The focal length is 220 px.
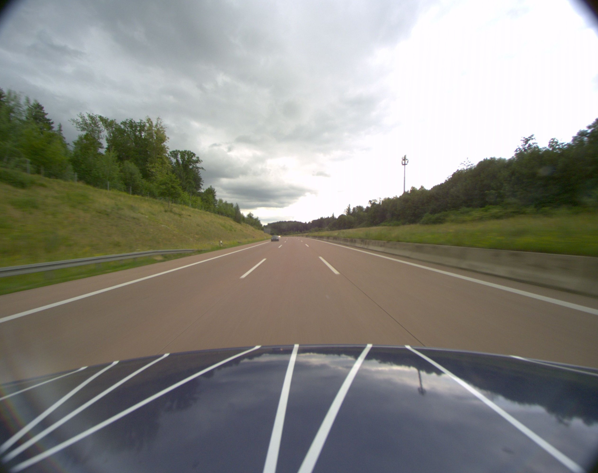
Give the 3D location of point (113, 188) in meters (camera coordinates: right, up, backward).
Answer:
(-34.10, 8.81, -39.18)

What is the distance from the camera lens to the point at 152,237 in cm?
2353

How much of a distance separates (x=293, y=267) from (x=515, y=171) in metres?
52.7

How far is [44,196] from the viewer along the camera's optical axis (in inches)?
750

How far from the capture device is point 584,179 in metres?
32.4

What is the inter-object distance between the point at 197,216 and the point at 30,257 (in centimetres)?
4390

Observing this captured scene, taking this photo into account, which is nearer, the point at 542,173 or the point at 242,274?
the point at 242,274

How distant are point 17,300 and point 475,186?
2686 inches

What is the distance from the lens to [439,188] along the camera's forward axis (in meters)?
66.1

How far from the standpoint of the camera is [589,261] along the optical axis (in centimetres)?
490

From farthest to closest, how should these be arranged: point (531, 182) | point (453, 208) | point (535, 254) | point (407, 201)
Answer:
point (407, 201)
point (453, 208)
point (531, 182)
point (535, 254)

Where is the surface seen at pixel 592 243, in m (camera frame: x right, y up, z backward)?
(7.75, -0.19, -5.79)

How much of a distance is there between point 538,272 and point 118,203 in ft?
127

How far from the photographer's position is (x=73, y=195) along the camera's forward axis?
875 inches

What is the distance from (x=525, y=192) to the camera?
127ft

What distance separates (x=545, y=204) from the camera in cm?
3652

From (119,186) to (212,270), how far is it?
4346 centimetres

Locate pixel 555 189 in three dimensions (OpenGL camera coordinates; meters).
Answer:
(41.87, 7.70, -35.77)

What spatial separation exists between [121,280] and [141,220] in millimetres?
22587

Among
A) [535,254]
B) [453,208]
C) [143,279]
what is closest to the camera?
[535,254]

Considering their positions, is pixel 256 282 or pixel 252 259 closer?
pixel 256 282

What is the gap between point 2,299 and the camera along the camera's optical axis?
6332 millimetres

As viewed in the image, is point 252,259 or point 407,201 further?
point 407,201
